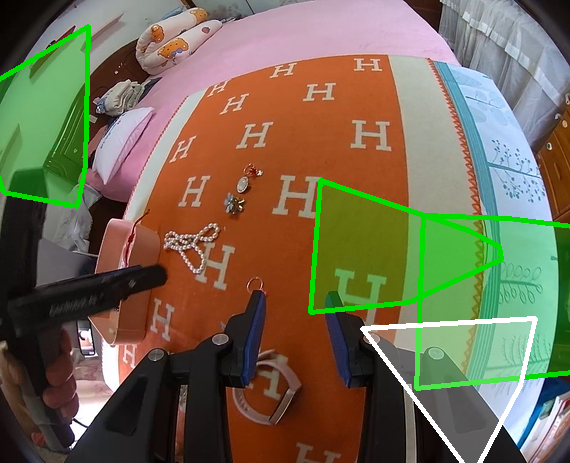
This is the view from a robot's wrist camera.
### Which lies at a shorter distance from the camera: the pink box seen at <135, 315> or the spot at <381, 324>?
the spot at <381, 324>

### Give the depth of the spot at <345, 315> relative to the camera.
9.6 cm

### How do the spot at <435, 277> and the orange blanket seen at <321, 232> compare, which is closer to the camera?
the spot at <435, 277>

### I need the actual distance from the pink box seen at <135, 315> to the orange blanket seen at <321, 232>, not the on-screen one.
26.2 cm

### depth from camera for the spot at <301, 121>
24.8 cm

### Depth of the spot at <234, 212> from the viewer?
23.5 cm

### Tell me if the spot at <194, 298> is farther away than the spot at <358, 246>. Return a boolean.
true

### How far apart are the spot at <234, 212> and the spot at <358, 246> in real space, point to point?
13.7 cm

